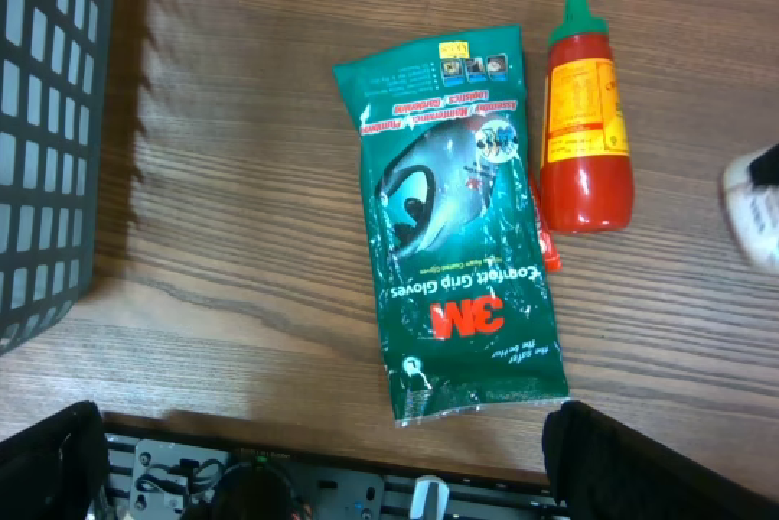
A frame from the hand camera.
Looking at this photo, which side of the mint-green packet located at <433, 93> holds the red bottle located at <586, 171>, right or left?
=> right
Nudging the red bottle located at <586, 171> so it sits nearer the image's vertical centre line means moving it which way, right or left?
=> left
